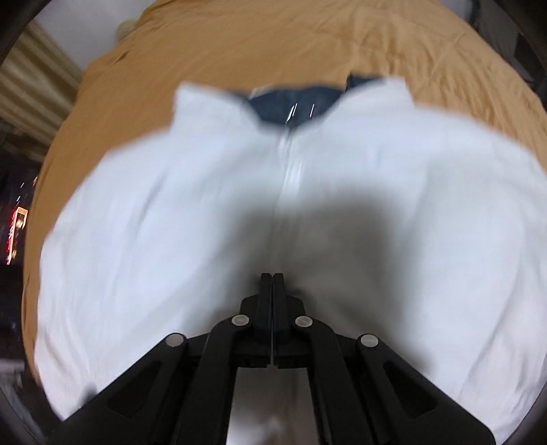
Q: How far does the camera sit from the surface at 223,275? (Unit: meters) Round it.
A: Around 0.12 meters
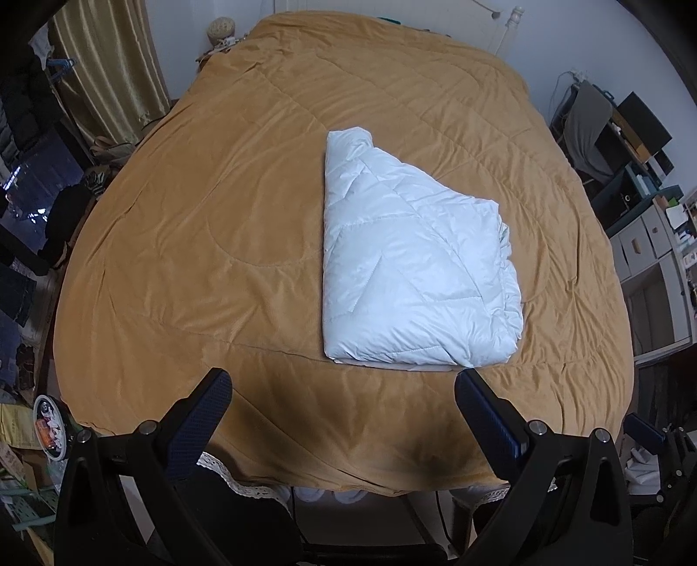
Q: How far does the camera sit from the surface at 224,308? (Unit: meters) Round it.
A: Around 0.39 meters
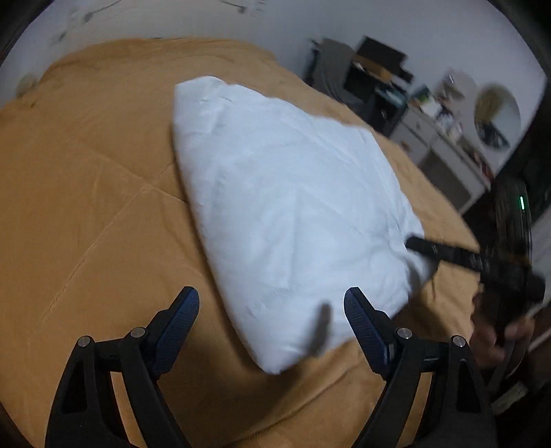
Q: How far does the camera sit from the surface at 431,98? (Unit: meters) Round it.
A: Around 1.03 meters
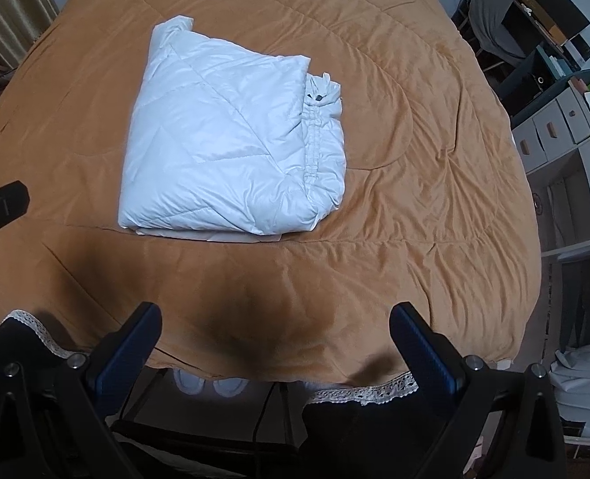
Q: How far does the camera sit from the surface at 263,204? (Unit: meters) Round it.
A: Around 0.30 meters
